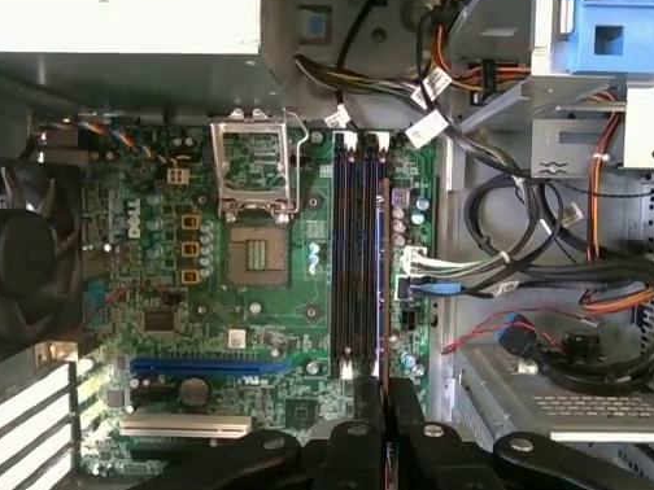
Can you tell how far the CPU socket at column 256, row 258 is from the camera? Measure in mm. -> 350 millimeters, roughly.
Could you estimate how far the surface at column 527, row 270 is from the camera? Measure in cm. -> 31.6 centimeters.
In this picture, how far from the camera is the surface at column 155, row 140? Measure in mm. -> Its depth is about 346 millimeters.
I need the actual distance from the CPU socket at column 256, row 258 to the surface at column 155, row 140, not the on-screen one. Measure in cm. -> Best guess: 10.4 centimeters.
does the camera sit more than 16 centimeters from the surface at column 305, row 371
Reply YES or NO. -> YES
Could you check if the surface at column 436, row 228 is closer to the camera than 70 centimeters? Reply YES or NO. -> YES
